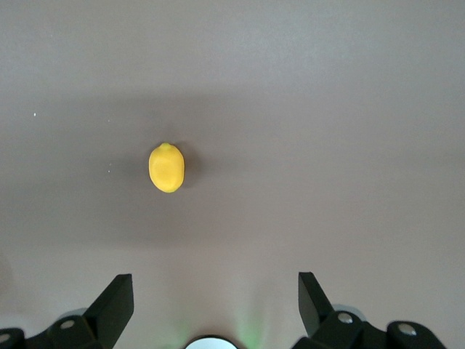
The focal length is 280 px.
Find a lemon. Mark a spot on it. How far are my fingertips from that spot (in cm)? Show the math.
Where the fingertips would meet: at (215, 278), depth ≈ 16.4 cm
Lemon: at (165, 160), depth ≈ 48.0 cm
Ahead = object depth - fingertip depth = 48.0 - 16.4 = 31.6 cm
Right of the fingertips ≈ -10.7 cm
Down from the fingertips ≈ -8.6 cm
Total distance = sqrt(ahead^2 + right^2 + down^2) = sqrt(31.6^2 + (-10.7)^2 + (-8.6)^2) = 34.5 cm
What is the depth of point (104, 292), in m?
0.130
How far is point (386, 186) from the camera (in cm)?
55.5
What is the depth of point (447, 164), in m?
0.539
